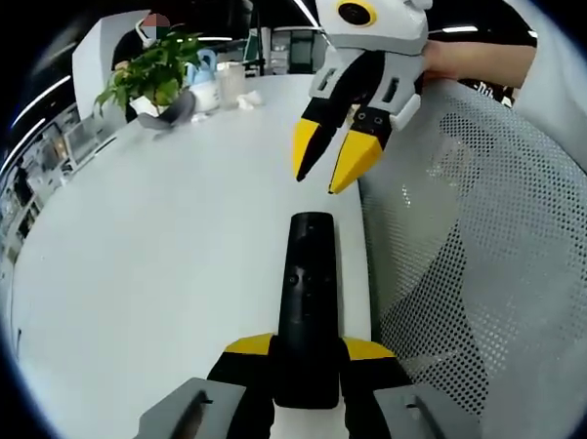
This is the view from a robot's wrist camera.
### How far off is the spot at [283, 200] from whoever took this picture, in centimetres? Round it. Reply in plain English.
The z-distance from the camera to the spot at [283, 200] is 22 cm.

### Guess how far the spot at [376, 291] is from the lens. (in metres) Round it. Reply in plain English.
The spot at [376, 291] lies at roughly 0.17 m from the camera.

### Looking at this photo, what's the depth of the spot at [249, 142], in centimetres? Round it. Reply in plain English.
Looking through the camera, the spot at [249, 142] is about 33 cm away.

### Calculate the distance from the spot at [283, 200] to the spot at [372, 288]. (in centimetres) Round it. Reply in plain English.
The real-world distance between the spot at [283, 200] and the spot at [372, 288] is approximately 13 cm.

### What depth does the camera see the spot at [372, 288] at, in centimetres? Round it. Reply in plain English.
From the viewpoint of this photo, the spot at [372, 288] is 17 cm away.

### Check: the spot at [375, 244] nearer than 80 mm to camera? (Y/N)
N

